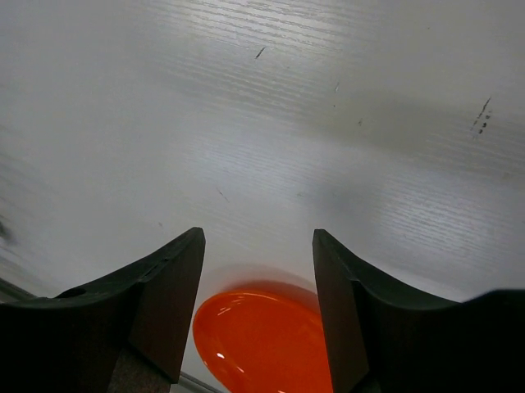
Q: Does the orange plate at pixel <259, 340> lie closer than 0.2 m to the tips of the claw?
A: Yes
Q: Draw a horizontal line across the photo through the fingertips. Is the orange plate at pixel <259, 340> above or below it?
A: Below
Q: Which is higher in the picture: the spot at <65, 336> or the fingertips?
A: The fingertips
